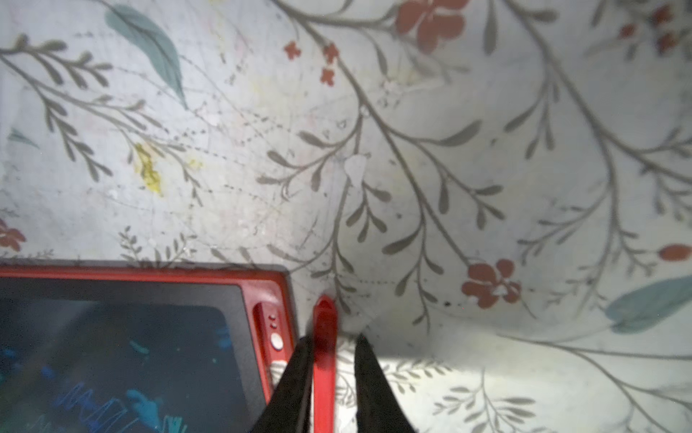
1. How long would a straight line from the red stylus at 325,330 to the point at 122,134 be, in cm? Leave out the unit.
9.0
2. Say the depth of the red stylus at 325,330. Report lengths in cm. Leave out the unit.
9.0
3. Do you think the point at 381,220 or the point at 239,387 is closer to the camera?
point at 381,220
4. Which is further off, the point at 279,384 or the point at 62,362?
point at 62,362
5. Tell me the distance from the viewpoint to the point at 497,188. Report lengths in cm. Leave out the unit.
6.8
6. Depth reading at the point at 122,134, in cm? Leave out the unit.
7.4
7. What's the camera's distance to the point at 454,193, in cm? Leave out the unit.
7.0
